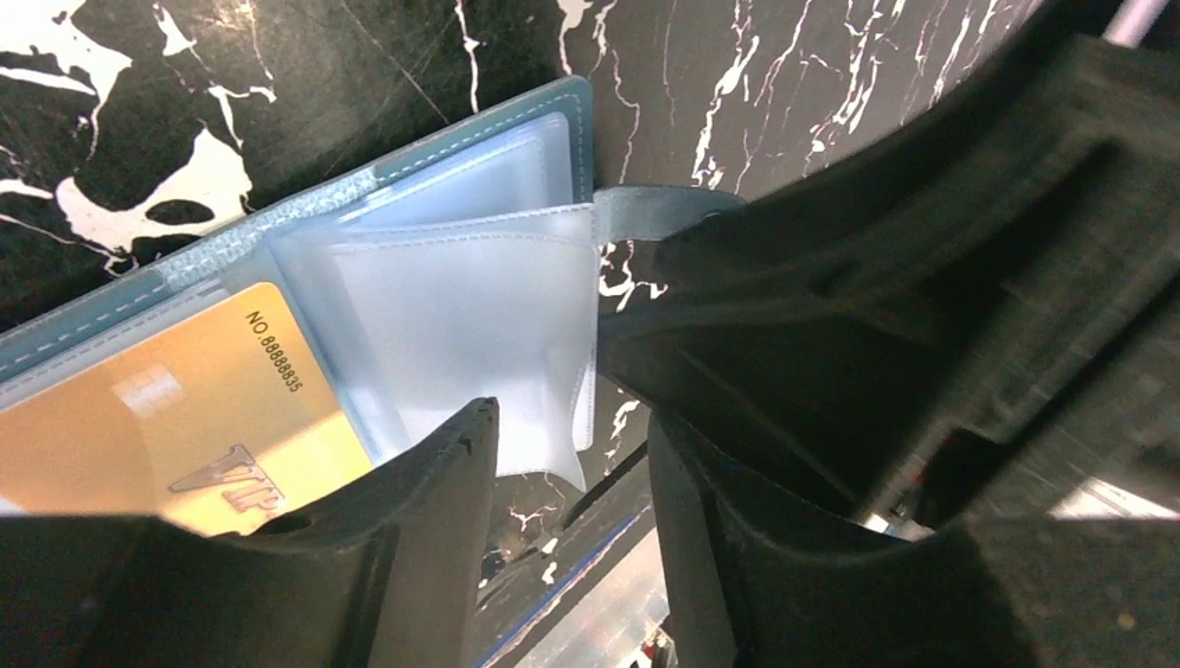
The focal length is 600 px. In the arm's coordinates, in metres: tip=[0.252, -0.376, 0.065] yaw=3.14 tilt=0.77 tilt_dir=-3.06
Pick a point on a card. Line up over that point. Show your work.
Card: pixel (194, 434)
Where the gripper would land: (500, 353)
Gap right in the image ≈ -0.069 m
Gap up in the image ≈ 0.020 m (measured in the arm's xy plane; from this camera angle, the point appears below the landing spot)
Image right, in the arm's axes = (cos(yaw), sin(yaw)) = (cos(3.14), sin(3.14)) = (-1.000, 0.002)
Image up, in the arm's axes = (-sin(yaw), cos(yaw)) = (-0.002, -1.000)
Move = gap right * image right + gap up * image up = -0.069 * (-1.000, 0.002) + 0.020 * (-0.002, -1.000) = (0.069, -0.020) m
Target = tip + move = (0.252, -0.376) + (0.069, -0.020) = (0.321, -0.396) m
Length of the move = sqrt(0.069^2 + (-0.020)^2) = 0.072 m
Lined up already (within 0.02 m)? 0.072 >= 0.02, so no
